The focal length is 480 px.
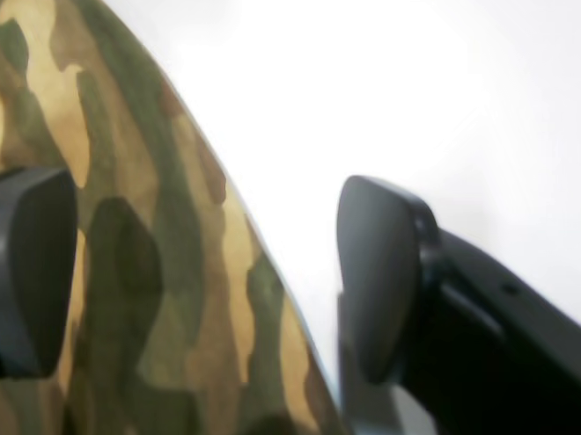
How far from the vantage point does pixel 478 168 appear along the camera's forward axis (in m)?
0.116

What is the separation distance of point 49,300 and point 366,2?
9.7 centimetres

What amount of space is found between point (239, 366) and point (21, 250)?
0.053m

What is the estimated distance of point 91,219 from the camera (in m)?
0.110

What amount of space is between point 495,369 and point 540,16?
0.271 feet

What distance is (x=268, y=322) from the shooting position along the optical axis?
4.09 inches

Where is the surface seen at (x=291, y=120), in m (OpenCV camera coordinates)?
(0.000, -0.023, 0.121)

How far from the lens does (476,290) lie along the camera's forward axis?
0.072 metres

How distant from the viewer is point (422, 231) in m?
0.078

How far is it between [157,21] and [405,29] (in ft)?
0.202

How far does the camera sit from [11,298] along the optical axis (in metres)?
0.068

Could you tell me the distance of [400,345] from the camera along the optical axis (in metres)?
0.081

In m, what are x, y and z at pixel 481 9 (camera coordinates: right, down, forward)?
(0.040, -0.045, 0.118)

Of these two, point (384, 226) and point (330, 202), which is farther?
point (330, 202)

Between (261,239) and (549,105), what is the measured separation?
6.7 cm

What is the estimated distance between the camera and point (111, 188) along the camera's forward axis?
109 mm

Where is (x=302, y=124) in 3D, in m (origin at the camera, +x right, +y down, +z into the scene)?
(0.002, -0.022, 0.121)

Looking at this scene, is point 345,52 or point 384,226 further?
point 345,52

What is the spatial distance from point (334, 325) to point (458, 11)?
0.245 ft

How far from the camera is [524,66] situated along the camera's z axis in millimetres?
116
